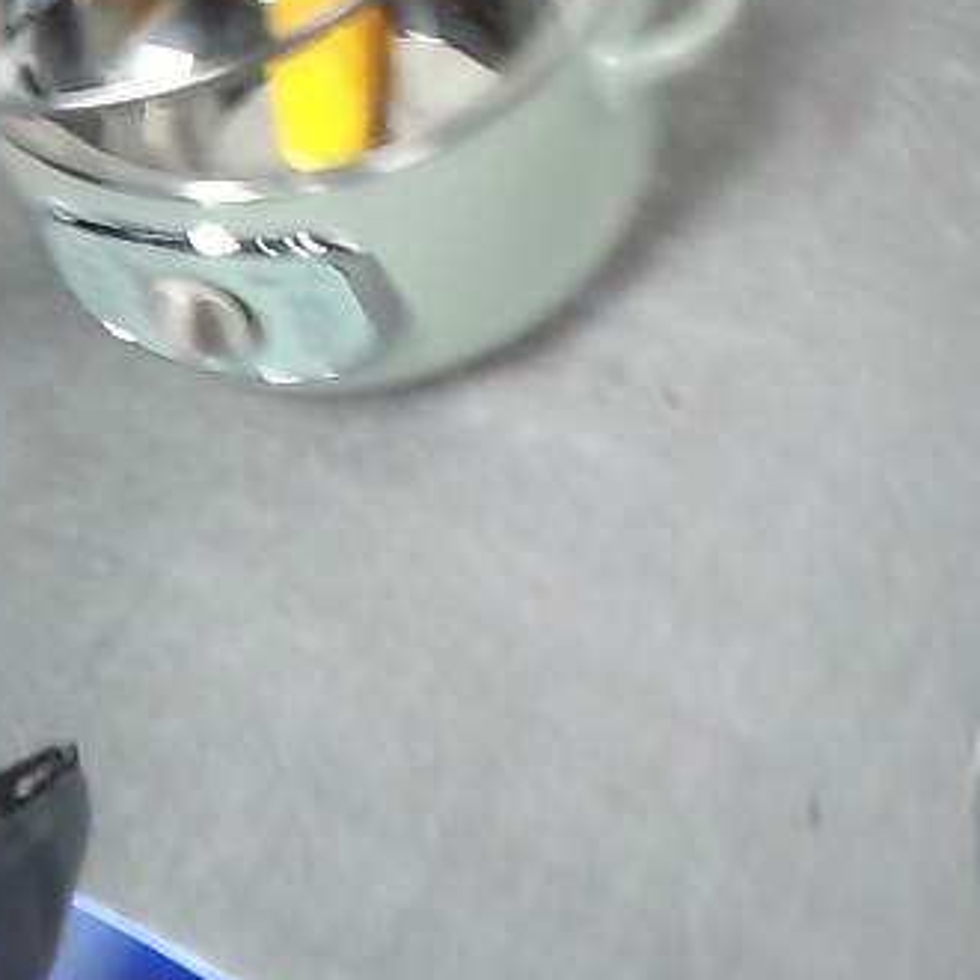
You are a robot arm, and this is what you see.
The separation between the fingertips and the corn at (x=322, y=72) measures forty-one centimetres.
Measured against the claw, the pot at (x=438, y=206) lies left.
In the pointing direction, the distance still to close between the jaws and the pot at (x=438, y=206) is thirty-two centimetres.
